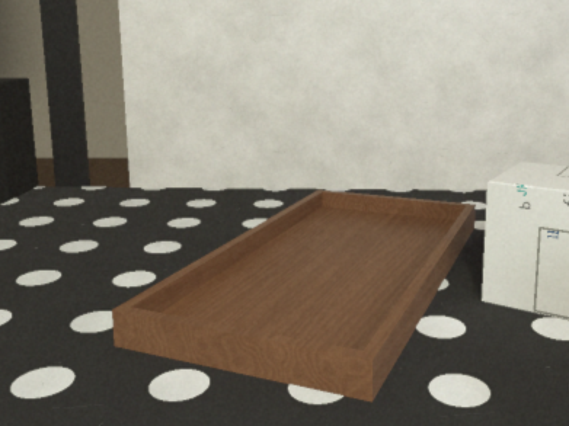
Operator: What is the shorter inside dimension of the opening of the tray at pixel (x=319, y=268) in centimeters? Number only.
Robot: 12
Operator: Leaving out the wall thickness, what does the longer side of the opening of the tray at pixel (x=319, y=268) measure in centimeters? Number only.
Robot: 24
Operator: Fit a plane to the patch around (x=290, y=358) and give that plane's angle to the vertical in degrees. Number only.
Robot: 0
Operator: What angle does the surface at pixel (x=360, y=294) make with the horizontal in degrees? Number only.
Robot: 0
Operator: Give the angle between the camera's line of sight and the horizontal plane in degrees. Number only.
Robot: 16
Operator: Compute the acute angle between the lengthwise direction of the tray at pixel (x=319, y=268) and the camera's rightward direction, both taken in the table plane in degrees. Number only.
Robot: 65
